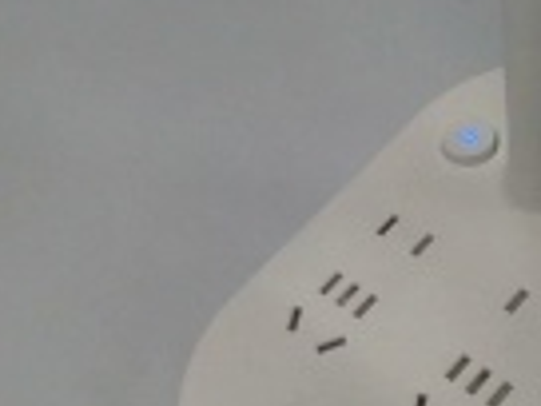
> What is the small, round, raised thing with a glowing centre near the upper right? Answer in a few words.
A lit button
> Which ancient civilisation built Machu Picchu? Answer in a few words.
The Inca civilisation
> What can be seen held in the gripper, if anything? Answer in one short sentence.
Nothing can be seen held in the gripper.
> Depth to the point at (423, 133), please. I need it in centimetres. No need to be exact. Tell me briefly.
Depth: 26 cm.
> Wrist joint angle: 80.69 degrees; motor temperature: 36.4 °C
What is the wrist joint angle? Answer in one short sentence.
The wrist joint angle is 80.69 degrees.
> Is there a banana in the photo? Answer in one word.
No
